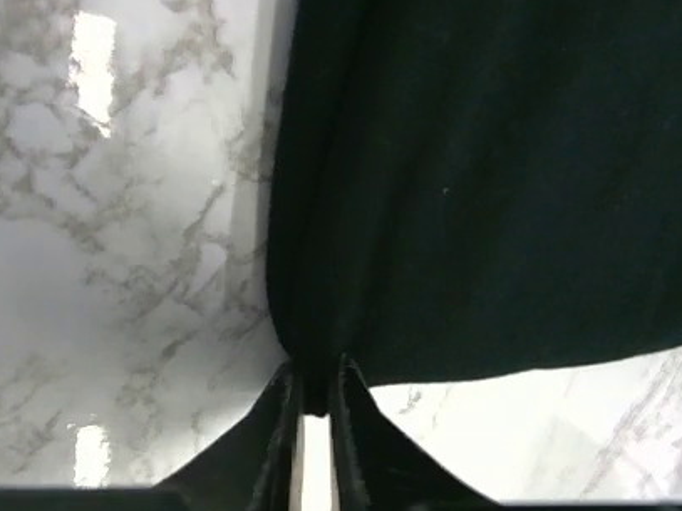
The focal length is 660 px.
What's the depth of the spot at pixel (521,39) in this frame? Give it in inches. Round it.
6 inches
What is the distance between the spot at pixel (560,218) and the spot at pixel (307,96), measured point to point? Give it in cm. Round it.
9 centimeters
